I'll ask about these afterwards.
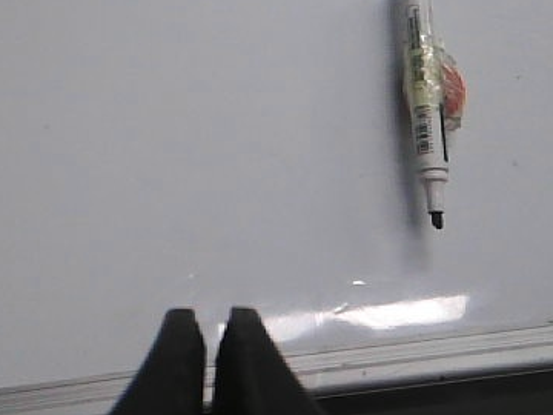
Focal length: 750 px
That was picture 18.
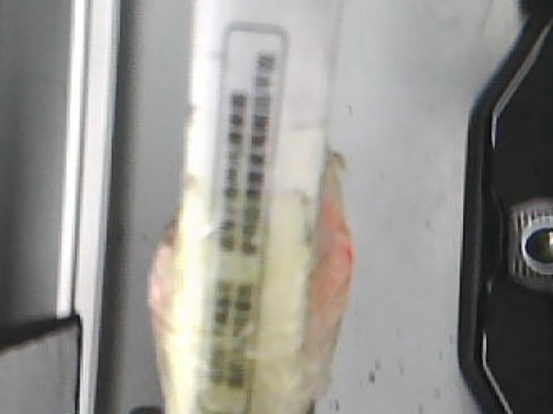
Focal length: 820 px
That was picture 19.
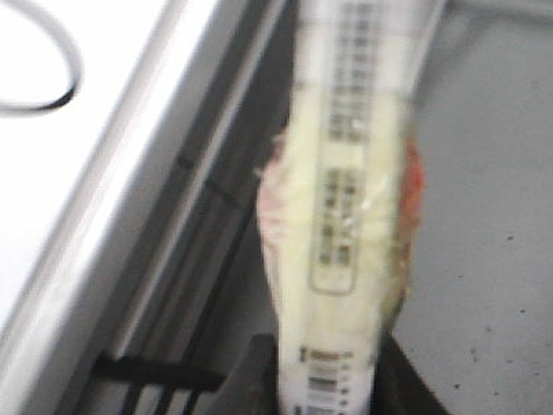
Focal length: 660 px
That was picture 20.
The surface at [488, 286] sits 0.997m from the camera.
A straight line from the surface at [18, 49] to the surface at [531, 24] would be 1.052m long.
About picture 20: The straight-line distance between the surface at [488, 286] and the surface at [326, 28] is 0.976m.
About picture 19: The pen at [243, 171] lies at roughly 0.085m from the camera.
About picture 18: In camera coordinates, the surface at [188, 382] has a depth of 0.090m.
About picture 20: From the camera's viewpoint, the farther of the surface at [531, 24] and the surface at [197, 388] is the surface at [531, 24].
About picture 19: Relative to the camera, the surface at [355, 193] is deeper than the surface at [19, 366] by 0.504m.
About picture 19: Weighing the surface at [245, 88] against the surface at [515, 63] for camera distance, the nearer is the surface at [245, 88].
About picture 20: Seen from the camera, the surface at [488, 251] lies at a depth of 1.014m.
